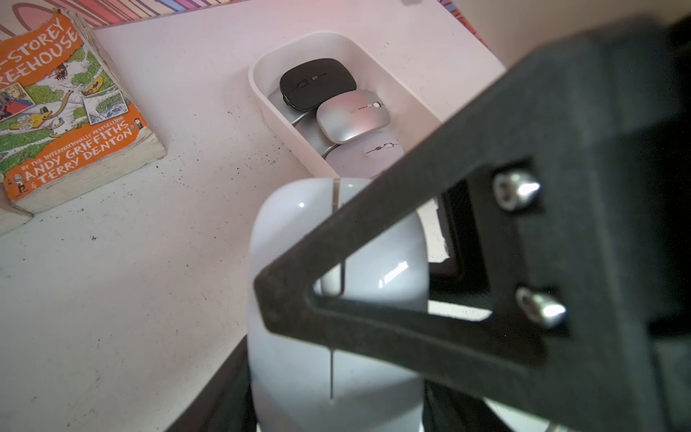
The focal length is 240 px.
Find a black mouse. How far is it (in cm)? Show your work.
Position in the image: (317, 80)
Endpoints: (305, 62), (324, 101)
Size in the image = sqrt((324 - 305)^2 + (101 - 62)^2) = 43 px
Physical size ≈ 5.8 cm
Depth = focal length * physical size / size in the image = 240 * 5.8 / 43 = 32.4 cm
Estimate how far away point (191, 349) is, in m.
0.224
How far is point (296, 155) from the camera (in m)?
0.312
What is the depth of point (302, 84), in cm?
30.7
